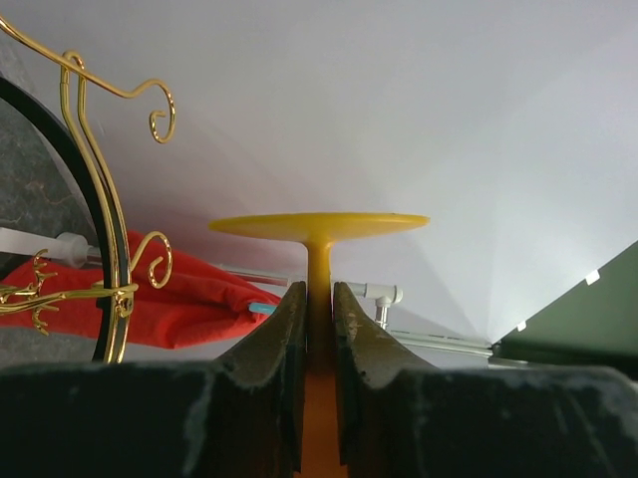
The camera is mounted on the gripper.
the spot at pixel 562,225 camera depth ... 62.4 cm.
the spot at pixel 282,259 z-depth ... 76.0 cm.
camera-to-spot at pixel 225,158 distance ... 55.6 cm.
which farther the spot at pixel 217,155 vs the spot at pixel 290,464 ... The spot at pixel 217,155.
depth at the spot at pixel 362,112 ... 48.0 cm.
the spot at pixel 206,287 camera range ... 48.6 cm.
